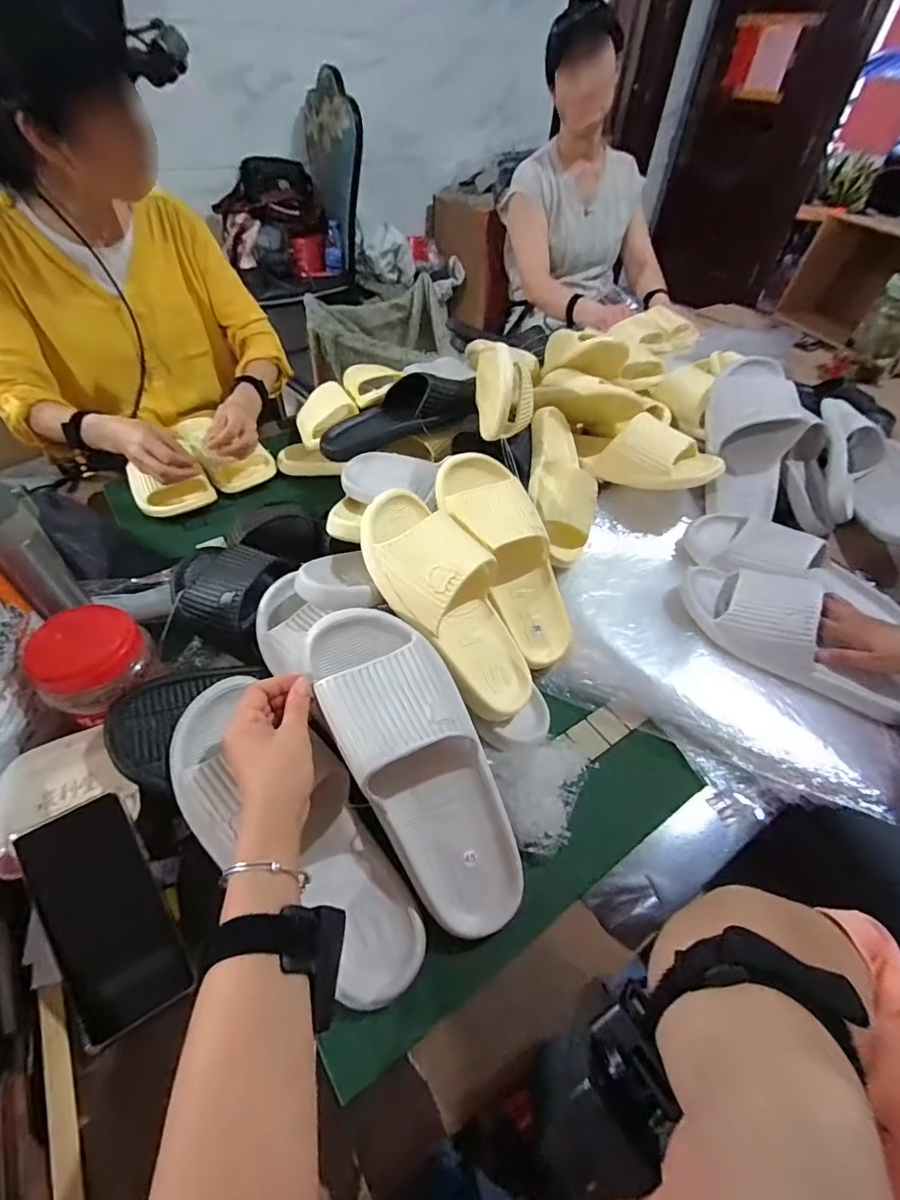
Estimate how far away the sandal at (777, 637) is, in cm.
57.3
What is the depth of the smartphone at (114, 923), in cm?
38.4
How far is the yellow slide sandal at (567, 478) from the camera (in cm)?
68.2
